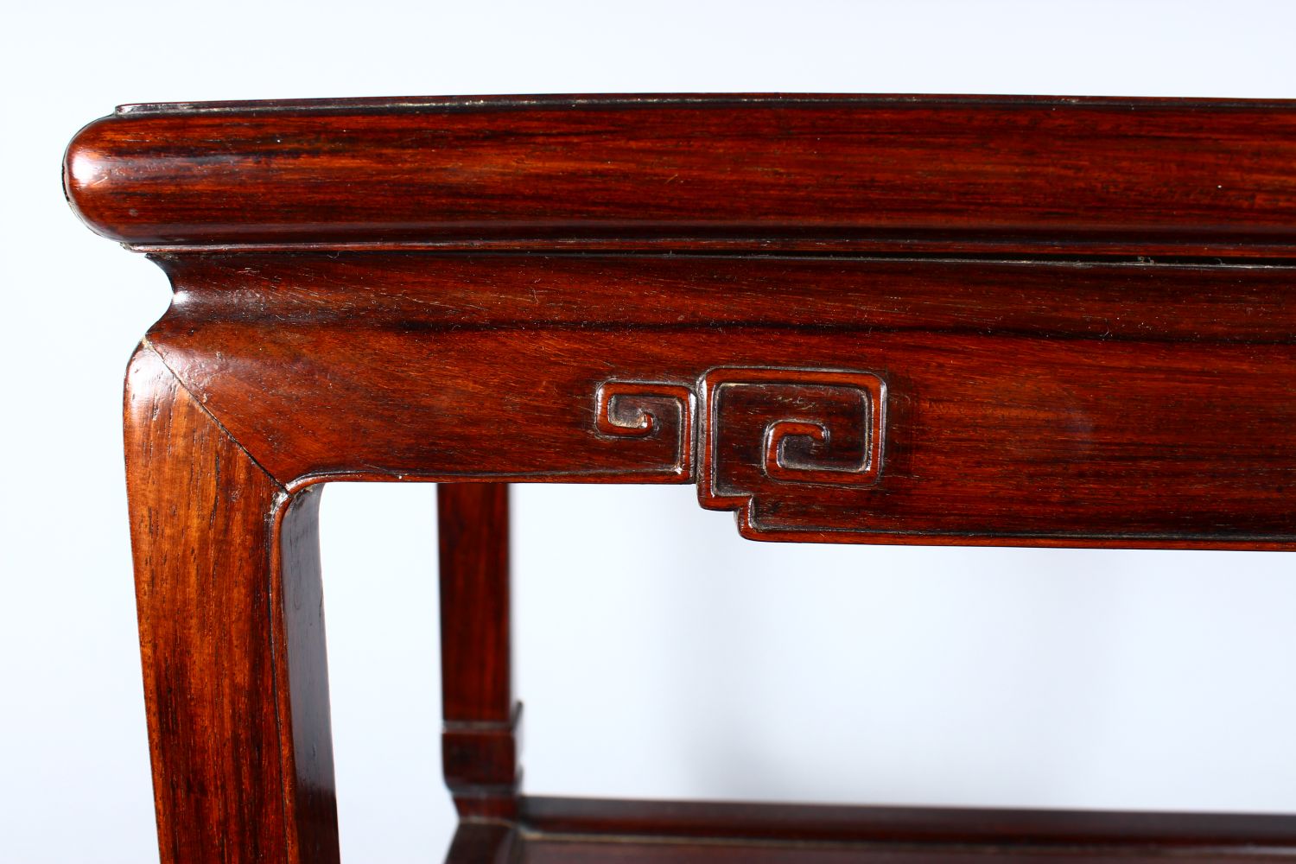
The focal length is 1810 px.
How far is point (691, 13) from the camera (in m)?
0.785
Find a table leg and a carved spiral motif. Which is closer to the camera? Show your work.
Table leg: at (476, 649), depth ≈ 66.5 cm
Carved spiral motif: at (648, 415), depth ≈ 36.0 cm
Compare the depths: 36.0 < 66.5
Answer: carved spiral motif
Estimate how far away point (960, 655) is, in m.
0.846
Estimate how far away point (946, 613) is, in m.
0.841
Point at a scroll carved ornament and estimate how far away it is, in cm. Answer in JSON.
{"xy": [759, 433], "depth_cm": 36.0}
